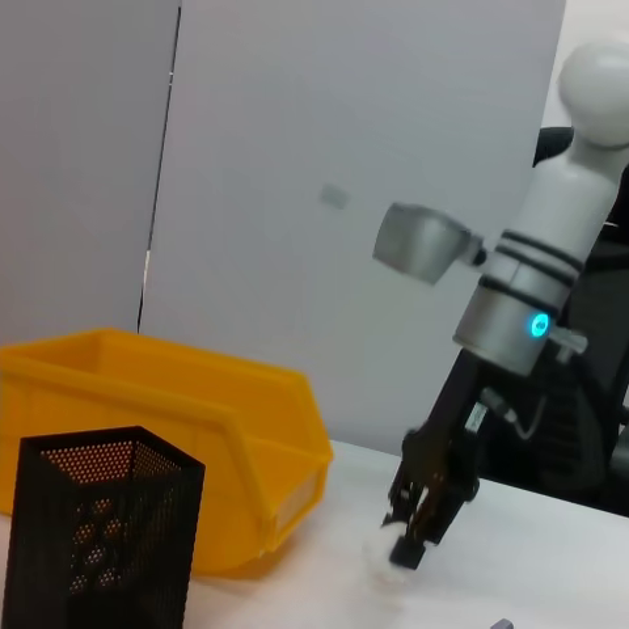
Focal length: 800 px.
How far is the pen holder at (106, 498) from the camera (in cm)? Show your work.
Actual size ≈ 9.4 cm
Edges: (11, 522), (193, 540)
Apparent size = √((193 − 11)² + (540 − 522)²) = 183 px
Distance from the camera = focal length × actual size ÷ apparent size = 800 × 9.4 ÷ 183 = 41.1 cm
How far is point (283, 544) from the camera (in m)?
0.594
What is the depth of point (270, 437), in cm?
63.4
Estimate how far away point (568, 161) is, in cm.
52.1
